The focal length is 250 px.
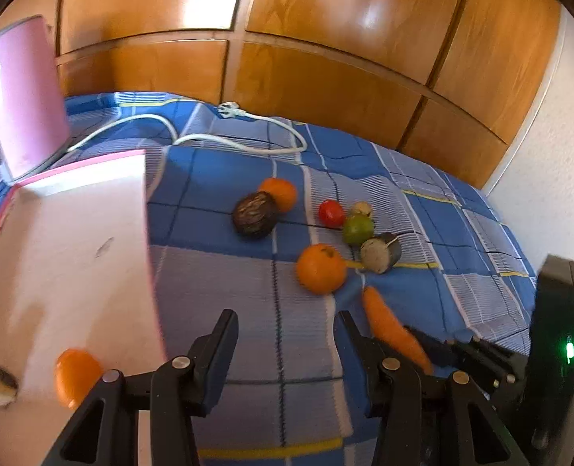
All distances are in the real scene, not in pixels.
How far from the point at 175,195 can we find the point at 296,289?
15.1cm

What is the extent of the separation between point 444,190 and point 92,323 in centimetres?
55.0

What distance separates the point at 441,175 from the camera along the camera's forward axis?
467mm

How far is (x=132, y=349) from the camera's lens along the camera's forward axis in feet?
0.389

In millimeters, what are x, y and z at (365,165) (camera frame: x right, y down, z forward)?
(120, -105, 354)

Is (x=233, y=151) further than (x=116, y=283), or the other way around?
(x=233, y=151)

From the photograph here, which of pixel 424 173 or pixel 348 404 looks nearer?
pixel 348 404

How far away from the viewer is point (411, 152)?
0.497 metres

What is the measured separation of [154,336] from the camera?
130mm

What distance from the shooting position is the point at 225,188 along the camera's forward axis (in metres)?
0.249

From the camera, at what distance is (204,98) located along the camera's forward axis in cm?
38.0

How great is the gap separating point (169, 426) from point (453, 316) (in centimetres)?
26.3

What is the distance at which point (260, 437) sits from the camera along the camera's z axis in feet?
0.342

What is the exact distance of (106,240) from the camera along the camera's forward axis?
0.166 m

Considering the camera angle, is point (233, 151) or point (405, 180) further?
point (405, 180)

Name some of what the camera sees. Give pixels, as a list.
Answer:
- pink-rimmed tray (139, 197)

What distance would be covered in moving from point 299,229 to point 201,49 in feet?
1.164

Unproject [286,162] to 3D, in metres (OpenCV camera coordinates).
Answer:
(0.000, -0.091, 0.306)
